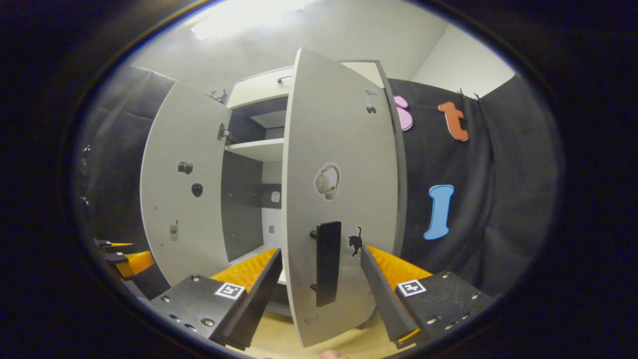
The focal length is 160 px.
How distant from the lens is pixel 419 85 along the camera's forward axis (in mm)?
628

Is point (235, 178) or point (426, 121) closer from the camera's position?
point (235, 178)

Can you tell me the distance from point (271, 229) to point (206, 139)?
1.654 ft

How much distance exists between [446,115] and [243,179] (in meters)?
1.040

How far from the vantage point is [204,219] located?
0.339 meters

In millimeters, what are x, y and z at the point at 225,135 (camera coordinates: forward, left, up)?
(408, 288, 165)

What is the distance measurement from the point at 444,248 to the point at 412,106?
86.7cm

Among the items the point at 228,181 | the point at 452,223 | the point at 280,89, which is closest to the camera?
the point at 280,89

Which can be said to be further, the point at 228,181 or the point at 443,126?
the point at 443,126

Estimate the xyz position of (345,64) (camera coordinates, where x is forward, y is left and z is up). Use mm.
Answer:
(378, -83, 434)

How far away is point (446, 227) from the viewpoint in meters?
0.597

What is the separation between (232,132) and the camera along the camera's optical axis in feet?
1.456

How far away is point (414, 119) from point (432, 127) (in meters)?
0.104

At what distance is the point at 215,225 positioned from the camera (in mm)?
383

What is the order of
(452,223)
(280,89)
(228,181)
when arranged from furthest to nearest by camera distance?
(452,223) → (228,181) → (280,89)

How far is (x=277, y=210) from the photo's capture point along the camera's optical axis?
66.5 cm

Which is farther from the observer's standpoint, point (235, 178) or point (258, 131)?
point (258, 131)

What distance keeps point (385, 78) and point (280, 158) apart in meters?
0.479

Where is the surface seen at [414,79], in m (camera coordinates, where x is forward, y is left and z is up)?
(1.417, -1.275, 1.576)

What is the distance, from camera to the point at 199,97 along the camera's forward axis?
0.270 m

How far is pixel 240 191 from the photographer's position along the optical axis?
523mm

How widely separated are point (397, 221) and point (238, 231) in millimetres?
512

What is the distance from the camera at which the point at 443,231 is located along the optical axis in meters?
0.601
